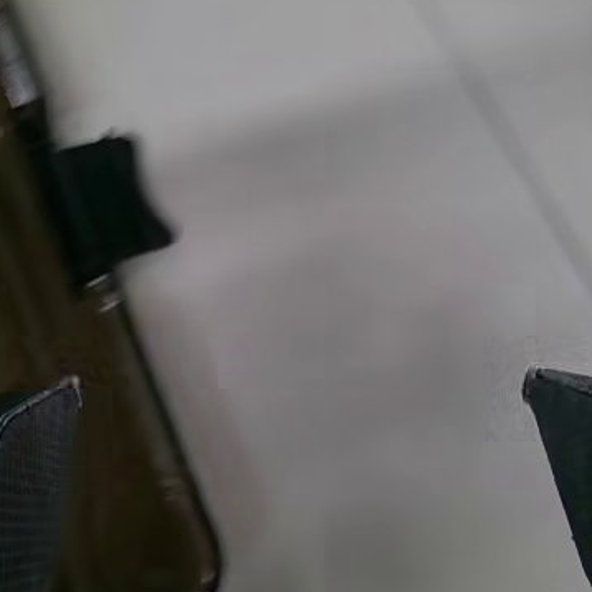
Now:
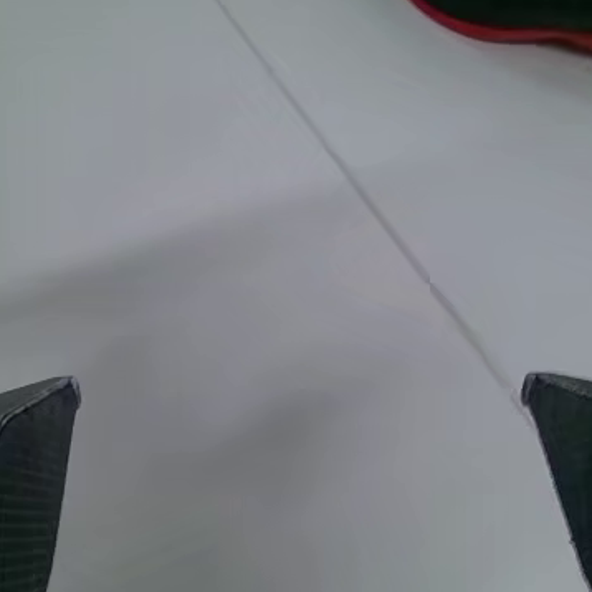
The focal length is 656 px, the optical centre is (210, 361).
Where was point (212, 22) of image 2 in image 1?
out of view
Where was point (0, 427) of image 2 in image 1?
on the gripper
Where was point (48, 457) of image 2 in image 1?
on the gripper
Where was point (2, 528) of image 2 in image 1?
on the gripper
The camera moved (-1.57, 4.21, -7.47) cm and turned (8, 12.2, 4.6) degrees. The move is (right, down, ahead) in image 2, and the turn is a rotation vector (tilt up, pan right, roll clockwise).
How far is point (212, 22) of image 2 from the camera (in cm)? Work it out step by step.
Same point in image 1: out of view, so can't triangulate
Estimated depth ≈ 33.0 cm
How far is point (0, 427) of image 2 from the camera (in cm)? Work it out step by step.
Same point in image 1: it moves with the camera, so can't triangulate
Estimated depth ≈ 7.3 cm
